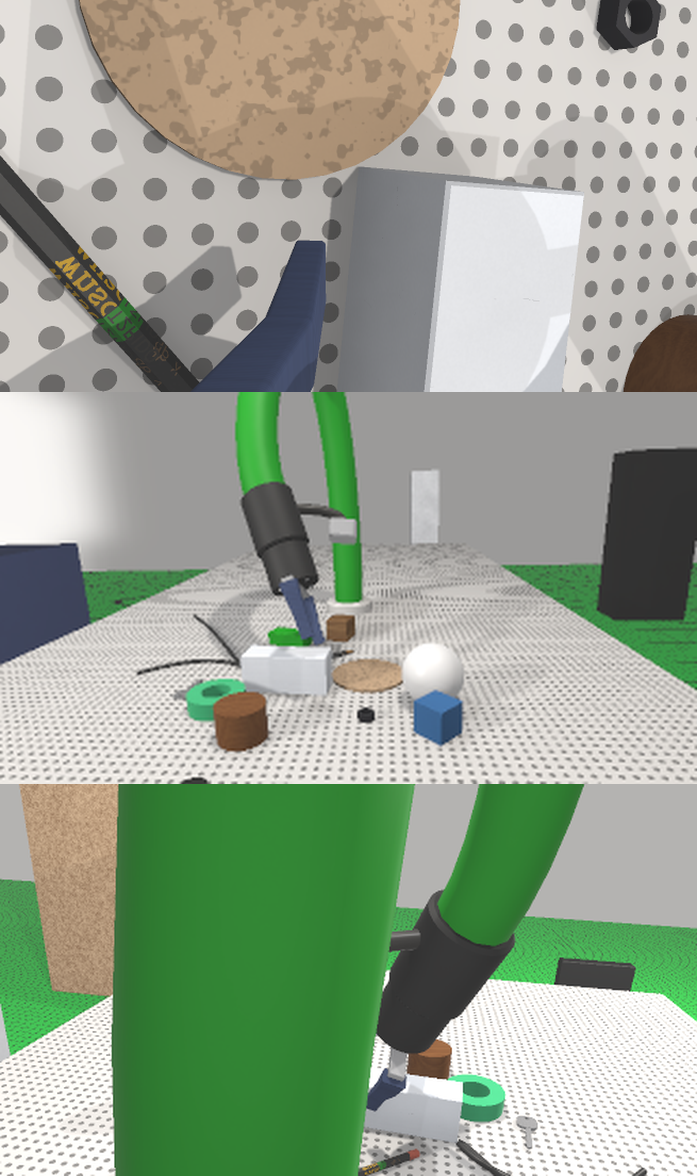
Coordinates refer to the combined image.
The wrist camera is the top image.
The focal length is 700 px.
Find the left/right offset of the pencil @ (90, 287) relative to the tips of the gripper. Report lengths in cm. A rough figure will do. 9 centimetres to the left.
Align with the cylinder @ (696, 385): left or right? Right for the cylinder @ (696, 385).
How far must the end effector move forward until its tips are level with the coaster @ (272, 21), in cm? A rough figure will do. 5 centimetres more.
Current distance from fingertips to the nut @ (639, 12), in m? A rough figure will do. approx 0.11 metres
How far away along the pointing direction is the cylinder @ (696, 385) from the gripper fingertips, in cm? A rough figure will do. Close to 5 centimetres.
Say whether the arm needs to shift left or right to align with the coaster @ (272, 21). That's left.
